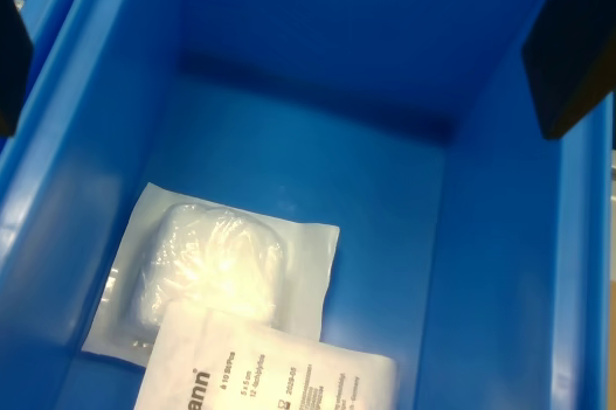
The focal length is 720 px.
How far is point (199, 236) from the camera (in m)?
0.267
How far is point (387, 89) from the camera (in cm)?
31.7
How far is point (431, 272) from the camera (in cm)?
29.7
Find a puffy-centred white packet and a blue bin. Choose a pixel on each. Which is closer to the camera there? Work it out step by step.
Puffy-centred white packet: pixel (256, 266), depth ≈ 26.7 cm
Blue bin: pixel (295, 29), depth ≈ 29.9 cm
Comparison: 26.7 < 29.9
Closer: puffy-centred white packet
